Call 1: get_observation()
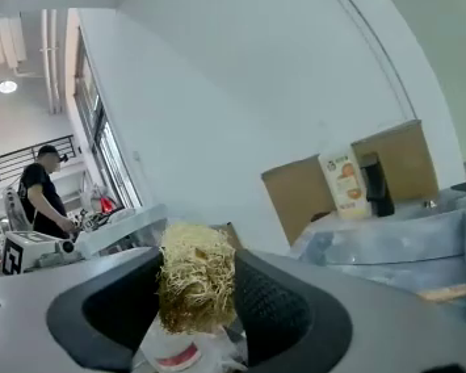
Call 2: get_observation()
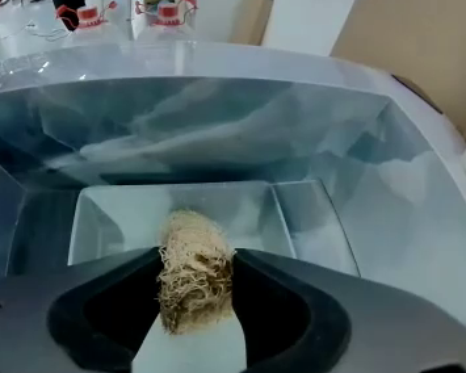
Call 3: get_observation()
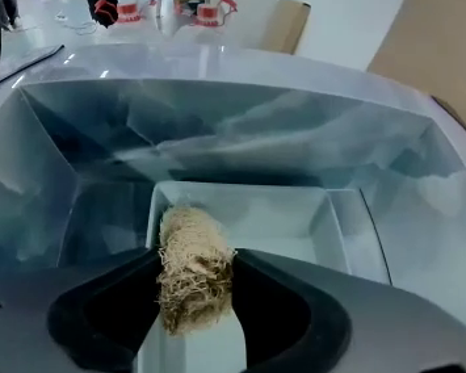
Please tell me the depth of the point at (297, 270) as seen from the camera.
0.08 m
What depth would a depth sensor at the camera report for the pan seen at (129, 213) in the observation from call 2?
0.15 m
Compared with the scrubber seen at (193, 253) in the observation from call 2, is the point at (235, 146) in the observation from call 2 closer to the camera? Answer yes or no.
no
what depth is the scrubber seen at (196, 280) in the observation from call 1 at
0.10 m
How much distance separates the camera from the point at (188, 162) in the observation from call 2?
0.15 m
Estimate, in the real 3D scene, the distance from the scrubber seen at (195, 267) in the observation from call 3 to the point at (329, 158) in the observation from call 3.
0.15 m
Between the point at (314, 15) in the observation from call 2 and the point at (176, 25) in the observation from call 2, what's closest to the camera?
the point at (314, 15) in the observation from call 2
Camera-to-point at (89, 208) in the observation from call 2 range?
0.13 m
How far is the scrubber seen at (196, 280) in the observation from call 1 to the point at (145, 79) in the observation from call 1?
1.53 m
